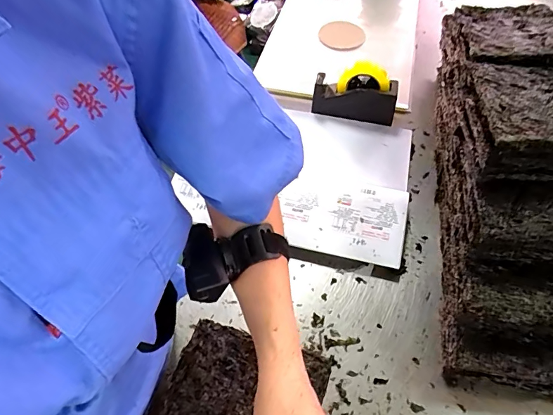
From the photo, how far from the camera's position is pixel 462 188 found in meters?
0.641

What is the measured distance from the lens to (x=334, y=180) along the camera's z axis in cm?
82.0

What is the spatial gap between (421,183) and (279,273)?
58.5 cm

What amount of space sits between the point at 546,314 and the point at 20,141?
637 mm

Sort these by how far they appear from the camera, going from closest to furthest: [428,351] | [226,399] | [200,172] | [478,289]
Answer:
[200,172] → [226,399] → [478,289] → [428,351]

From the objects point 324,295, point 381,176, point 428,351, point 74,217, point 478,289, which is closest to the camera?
point 74,217

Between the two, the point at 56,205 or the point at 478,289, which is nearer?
the point at 56,205

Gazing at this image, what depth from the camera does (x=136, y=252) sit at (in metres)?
0.254

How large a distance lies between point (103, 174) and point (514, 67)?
63.9 centimetres

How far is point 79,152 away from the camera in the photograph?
21.2 centimetres

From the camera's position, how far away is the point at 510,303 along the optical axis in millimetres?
556

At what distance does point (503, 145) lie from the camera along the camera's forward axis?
53.3 cm

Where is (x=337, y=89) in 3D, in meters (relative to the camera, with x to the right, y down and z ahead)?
(0.143, -0.274, 0.930)

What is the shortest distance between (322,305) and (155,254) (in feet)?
1.590

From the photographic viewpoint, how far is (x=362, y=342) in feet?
2.211

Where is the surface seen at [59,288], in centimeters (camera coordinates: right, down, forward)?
(-11.3, 4.2, 22.2)

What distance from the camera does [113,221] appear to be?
23.6cm

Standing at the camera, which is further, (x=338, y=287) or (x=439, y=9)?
(x=439, y=9)

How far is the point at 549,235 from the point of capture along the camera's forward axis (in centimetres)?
53.0

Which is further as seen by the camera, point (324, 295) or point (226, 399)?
point (324, 295)

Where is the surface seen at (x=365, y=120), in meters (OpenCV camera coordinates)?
(0.210, -0.203, 0.930)

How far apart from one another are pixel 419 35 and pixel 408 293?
814 mm

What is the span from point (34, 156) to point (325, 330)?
58.1 centimetres
